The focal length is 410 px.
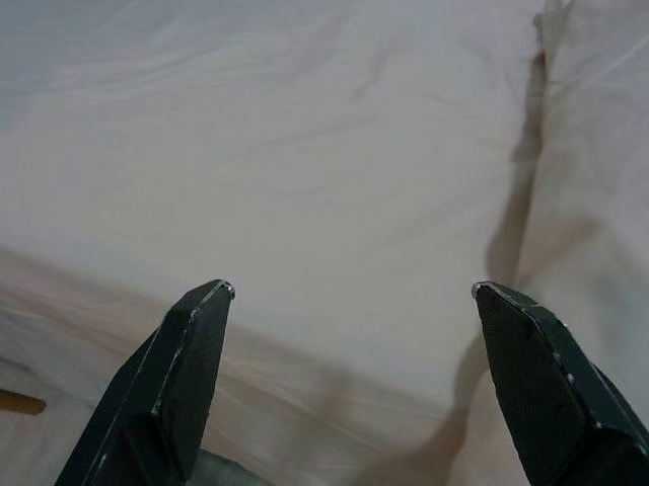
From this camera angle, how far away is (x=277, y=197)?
1.039 ft

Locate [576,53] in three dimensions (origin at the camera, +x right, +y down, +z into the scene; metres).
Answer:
(0.264, -0.201, 0.435)

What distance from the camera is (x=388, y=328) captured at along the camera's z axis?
0.825 ft

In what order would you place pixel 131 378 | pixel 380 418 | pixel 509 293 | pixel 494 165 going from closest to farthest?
pixel 131 378 < pixel 509 293 < pixel 380 418 < pixel 494 165

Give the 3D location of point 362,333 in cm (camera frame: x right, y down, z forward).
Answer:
(2.1, 5.5, 25.0)

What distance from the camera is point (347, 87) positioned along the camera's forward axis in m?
0.453

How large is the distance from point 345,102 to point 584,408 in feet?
1.311

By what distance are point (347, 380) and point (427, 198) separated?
0.156 m

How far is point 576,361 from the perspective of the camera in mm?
76

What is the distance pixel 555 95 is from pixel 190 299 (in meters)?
0.440

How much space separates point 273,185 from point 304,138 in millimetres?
74

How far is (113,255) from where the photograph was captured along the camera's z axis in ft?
0.909

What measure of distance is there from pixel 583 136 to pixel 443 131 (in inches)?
4.65

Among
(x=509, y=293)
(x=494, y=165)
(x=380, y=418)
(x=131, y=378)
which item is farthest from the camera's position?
(x=494, y=165)

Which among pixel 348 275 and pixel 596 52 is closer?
pixel 348 275

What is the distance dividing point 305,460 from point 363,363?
0.113 metres

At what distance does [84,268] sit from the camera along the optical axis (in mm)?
274

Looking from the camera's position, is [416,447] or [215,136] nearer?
[416,447]

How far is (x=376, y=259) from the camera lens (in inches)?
11.16

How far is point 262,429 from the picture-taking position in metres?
0.295

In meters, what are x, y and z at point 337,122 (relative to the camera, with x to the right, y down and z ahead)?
(0.009, -0.116, 0.399)

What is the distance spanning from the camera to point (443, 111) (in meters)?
0.426

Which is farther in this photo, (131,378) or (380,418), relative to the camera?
(380,418)
